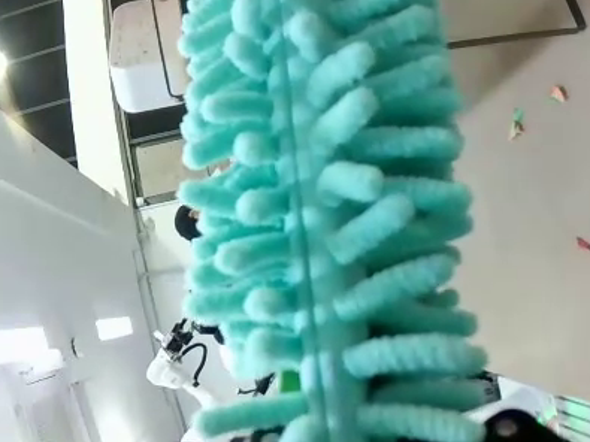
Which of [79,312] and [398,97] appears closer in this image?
[398,97]

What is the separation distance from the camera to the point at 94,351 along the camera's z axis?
4169 mm

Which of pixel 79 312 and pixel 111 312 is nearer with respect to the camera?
pixel 79 312

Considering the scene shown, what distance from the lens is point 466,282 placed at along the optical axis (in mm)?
844

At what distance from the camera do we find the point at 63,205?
4.31 m

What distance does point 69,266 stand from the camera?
13.621 ft

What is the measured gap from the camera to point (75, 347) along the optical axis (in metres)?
3.84

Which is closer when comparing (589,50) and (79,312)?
(589,50)

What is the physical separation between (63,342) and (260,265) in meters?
4.02

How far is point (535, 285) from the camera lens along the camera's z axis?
2.028 ft

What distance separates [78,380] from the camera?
12.155ft

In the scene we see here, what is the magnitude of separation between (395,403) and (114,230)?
574.9 cm

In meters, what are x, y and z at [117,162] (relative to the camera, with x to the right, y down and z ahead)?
(-2.073, -0.673, 5.995)

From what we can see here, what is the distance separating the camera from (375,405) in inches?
4.30

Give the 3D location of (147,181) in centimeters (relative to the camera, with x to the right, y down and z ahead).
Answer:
(-179.7, -47.1, 633.7)

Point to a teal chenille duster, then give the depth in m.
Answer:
(312, 166), 0.116 m

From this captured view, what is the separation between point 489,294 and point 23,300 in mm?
3251

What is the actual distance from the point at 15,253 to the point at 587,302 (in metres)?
3.52
